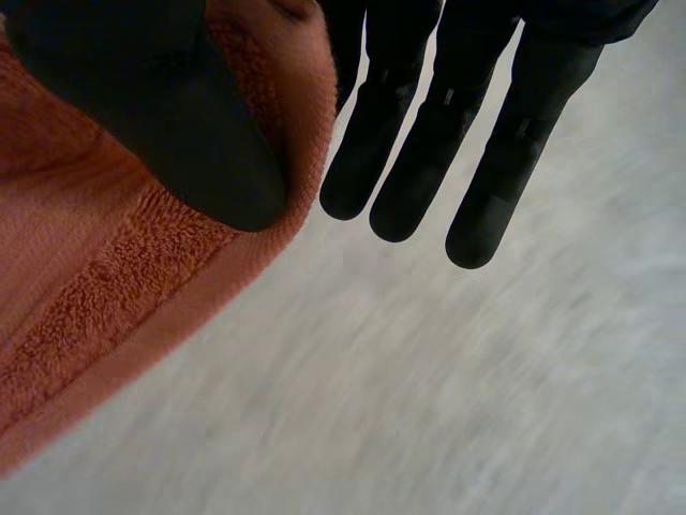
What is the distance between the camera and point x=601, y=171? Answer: approximately 58.4 cm
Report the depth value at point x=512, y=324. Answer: approximately 53.1 cm
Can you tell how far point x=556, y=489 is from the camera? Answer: approximately 51.9 cm
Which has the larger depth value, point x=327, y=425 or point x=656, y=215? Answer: point x=656, y=215
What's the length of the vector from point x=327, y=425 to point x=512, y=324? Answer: approximately 26.1 cm
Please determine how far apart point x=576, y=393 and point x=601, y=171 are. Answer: approximately 30.5 cm
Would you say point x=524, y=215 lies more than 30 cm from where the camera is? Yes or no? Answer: yes
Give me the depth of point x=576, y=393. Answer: approximately 54.1 cm
